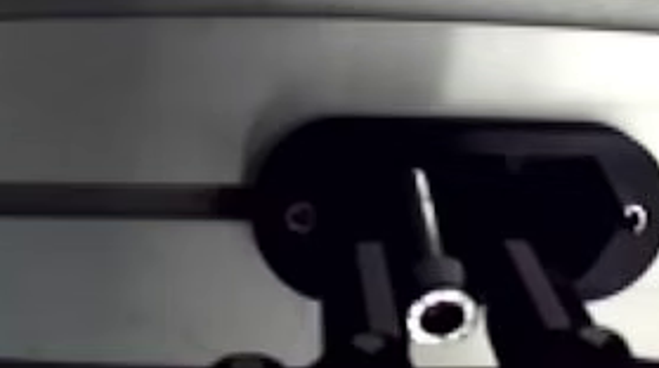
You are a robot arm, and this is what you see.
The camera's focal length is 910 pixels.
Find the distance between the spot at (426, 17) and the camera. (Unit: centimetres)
around 21.4 centimetres

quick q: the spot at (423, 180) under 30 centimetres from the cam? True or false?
true

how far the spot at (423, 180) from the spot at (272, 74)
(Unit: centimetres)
around 4.3 centimetres

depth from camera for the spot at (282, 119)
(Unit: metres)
around 0.216 metres

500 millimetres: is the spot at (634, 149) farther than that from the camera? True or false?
false

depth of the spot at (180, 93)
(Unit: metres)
around 0.213 metres

